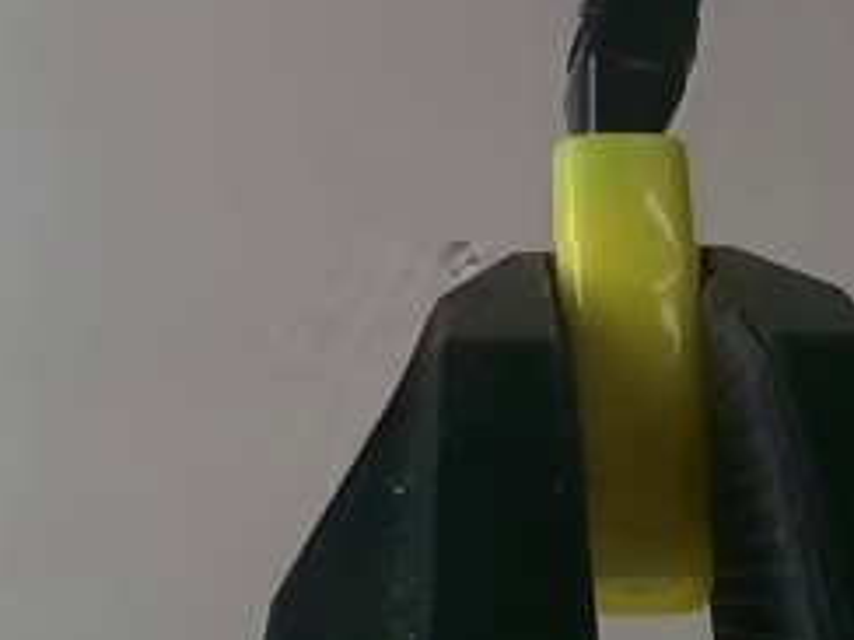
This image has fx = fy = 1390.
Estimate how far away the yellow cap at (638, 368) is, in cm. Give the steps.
Actual size ≈ 3.4 cm
Endpoints: (613, 136), (666, 612)
Size in the image = √((666 - 613)² + (612 - 136)²) = 479 px
Depth = focal length · actual size / size in the image = 1390 · 3.4 / 479 = 9.9 cm
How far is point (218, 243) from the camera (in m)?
0.26
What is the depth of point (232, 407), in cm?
23.2
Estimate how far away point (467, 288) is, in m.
0.09
